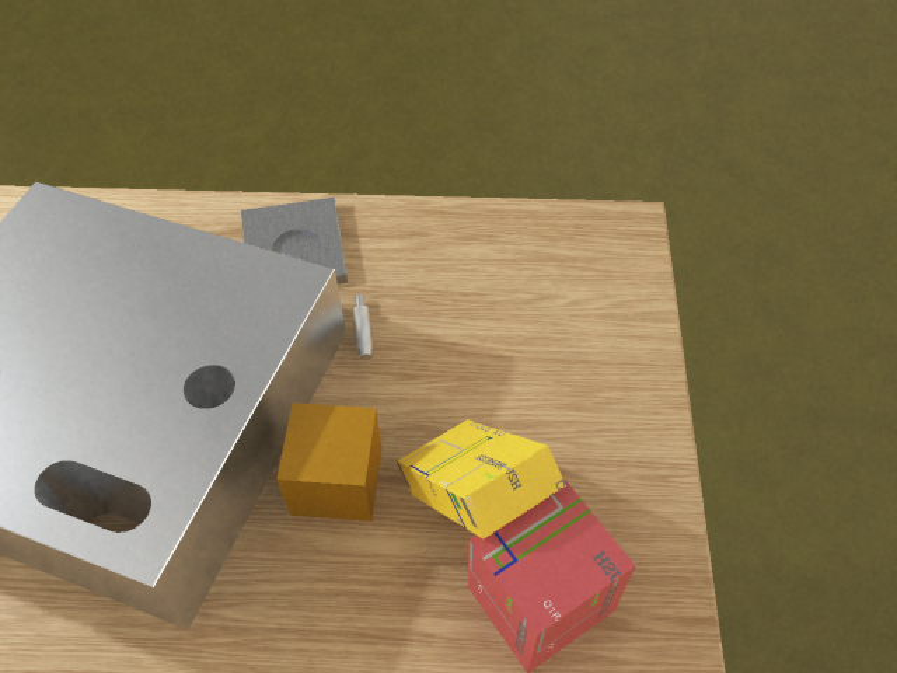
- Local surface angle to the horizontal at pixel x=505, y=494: 43°
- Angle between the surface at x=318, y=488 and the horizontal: 88°
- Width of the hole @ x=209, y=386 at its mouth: 26 millimetres
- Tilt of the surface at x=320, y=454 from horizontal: 0°
